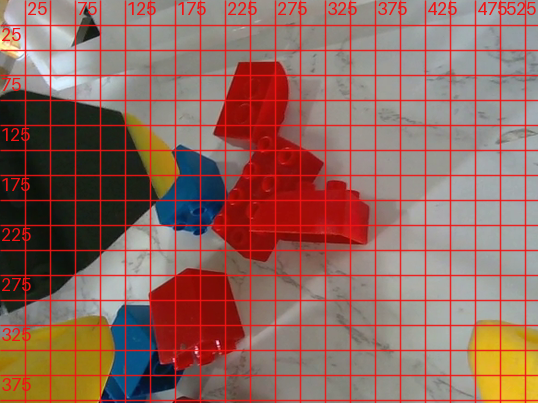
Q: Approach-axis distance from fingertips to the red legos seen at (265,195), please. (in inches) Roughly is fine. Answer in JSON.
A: {"answer_in": 4}
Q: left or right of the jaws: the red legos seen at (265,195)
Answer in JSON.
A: {"answer": "left"}
